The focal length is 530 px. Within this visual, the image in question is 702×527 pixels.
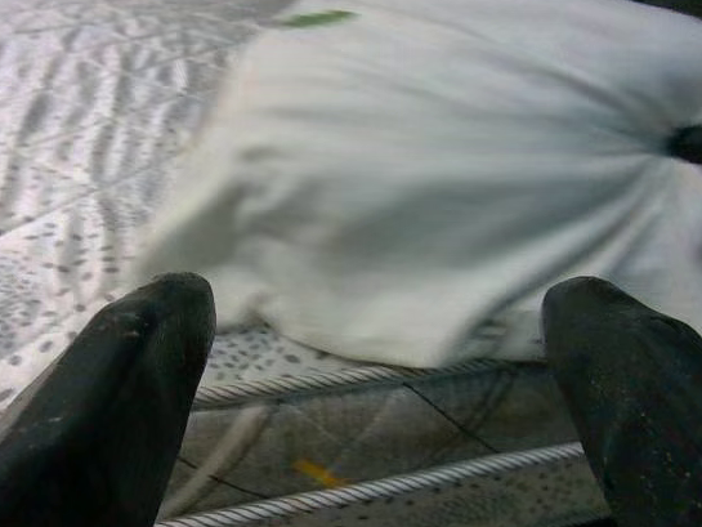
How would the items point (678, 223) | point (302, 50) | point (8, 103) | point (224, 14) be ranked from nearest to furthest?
point (678, 223) < point (302, 50) < point (8, 103) < point (224, 14)

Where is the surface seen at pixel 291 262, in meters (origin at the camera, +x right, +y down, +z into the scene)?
(-0.031, -0.001, 0.277)

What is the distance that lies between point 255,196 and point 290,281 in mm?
48

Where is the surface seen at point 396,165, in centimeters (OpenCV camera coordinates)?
(2.1, -4.6, 25.2)

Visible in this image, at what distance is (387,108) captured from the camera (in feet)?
0.85

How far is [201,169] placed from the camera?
11.05 inches

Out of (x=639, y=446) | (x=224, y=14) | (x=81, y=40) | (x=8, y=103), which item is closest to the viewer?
(x=639, y=446)

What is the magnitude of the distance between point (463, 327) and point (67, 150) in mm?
363

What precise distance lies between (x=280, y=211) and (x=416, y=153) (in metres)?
0.07

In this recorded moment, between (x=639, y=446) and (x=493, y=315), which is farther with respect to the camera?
(x=493, y=315)

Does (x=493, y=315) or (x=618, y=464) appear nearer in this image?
(x=618, y=464)

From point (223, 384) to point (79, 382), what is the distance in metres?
0.21

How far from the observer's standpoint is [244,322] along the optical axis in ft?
0.98

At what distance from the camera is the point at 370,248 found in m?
0.26

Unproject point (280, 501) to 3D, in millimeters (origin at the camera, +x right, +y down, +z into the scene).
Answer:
(-38, 128, 282)

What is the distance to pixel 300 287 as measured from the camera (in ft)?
0.92

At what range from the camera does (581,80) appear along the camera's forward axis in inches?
10.06

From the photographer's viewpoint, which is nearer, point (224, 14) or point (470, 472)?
point (470, 472)

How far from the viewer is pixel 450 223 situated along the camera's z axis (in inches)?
9.74

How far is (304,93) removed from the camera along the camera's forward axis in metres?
0.27

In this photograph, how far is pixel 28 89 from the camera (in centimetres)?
52.5

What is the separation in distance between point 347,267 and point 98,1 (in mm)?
785

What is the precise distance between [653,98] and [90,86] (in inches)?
20.41
